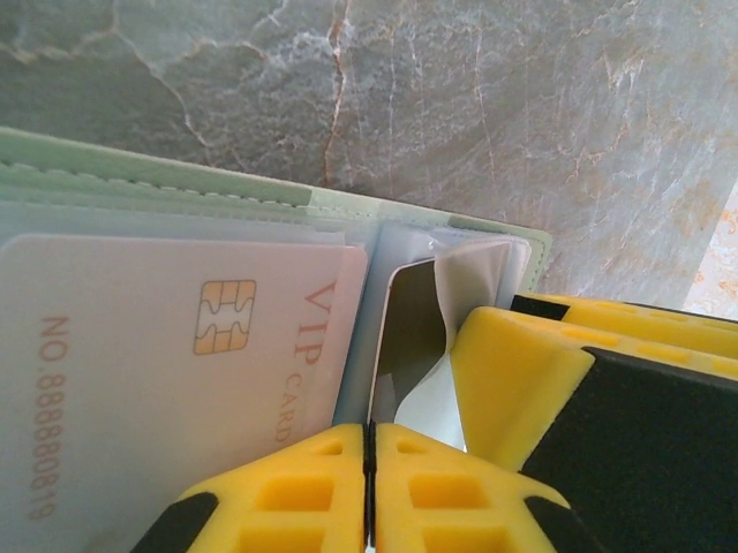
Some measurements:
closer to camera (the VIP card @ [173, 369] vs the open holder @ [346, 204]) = The VIP card.
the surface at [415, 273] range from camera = 9.2cm.
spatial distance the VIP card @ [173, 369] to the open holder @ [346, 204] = 4.1cm.
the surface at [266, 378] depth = 7.6cm.
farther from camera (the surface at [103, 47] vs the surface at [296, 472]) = The surface at [296, 472].
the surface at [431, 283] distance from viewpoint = 9.8cm.
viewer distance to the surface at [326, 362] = 8.5cm.
